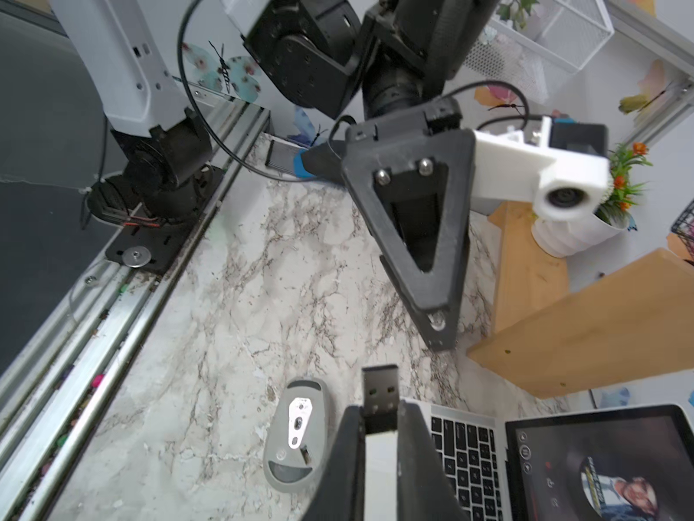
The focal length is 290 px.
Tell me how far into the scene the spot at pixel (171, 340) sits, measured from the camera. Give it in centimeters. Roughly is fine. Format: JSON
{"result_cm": 37}
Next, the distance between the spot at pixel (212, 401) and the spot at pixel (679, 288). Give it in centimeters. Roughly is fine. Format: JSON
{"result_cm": 48}
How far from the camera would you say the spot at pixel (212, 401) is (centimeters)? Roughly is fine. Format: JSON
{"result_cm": 35}
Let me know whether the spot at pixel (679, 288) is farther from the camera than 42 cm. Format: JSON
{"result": false}
